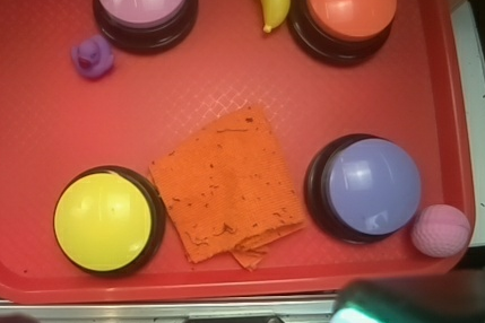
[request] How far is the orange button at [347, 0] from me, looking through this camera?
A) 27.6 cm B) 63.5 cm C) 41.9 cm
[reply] A
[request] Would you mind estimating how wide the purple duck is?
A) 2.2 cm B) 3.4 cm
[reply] B
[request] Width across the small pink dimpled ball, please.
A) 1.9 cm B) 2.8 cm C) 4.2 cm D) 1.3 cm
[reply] C
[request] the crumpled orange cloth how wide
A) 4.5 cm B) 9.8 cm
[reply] B
